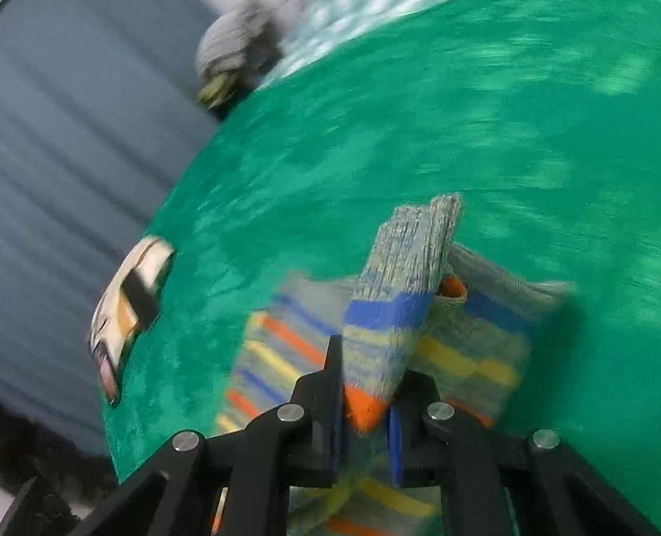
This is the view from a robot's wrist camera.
What's the straight distance from point [580, 238] over to point [574, 265], in m? Just the number.
Answer:
0.02
Using depth, how far is point [129, 337] from point [569, 195], in m? Just the number.
Answer:
0.82
What's the camera depth reading for point [574, 265], in m? Just the number.
Answer:
0.18
Which sits closer to the camera, point [129, 337] or point [76, 147], in this frame?
Answer:
point [129, 337]
Guess how far point [197, 379] is from the lens. Measure in m. Just the number.
Answer:
0.43
What depth would a depth sensor at the camera report for point [580, 238], in m? Just the number.
Answer:
0.18
